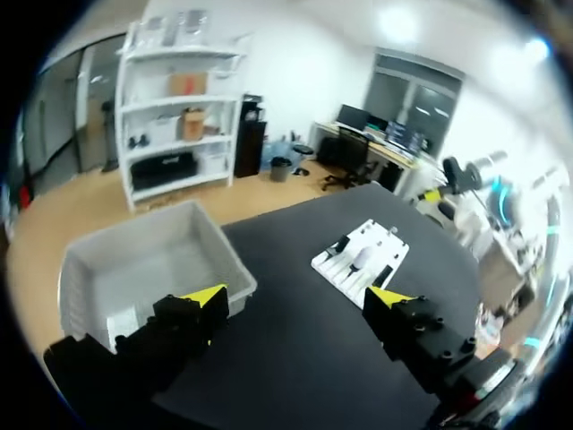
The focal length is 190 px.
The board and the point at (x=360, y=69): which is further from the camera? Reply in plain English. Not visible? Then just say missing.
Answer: the point at (x=360, y=69)
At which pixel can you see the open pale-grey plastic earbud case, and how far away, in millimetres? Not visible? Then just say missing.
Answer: missing
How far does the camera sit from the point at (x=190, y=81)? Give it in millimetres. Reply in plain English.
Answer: The depth is 1111 mm.
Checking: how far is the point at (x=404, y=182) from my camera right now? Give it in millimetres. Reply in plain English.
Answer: It's roughly 2076 mm from the lens.
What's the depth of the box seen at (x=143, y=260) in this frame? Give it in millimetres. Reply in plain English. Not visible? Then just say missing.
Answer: Depth: 281 mm.
